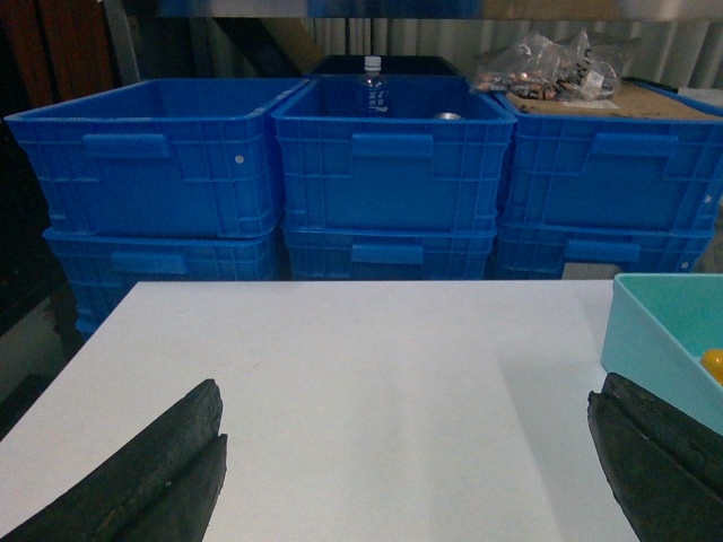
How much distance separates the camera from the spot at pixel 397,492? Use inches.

About 13.9 inches from the camera.

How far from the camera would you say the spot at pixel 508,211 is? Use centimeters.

68.0 centimeters, roughly.

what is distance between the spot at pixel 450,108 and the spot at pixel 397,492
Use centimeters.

I'd say 80.9 centimeters.

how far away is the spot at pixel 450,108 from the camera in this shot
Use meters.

Around 0.951 meters.

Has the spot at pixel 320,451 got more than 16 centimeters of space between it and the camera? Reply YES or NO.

YES

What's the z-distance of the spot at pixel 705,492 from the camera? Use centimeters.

That's 7.3 centimeters.

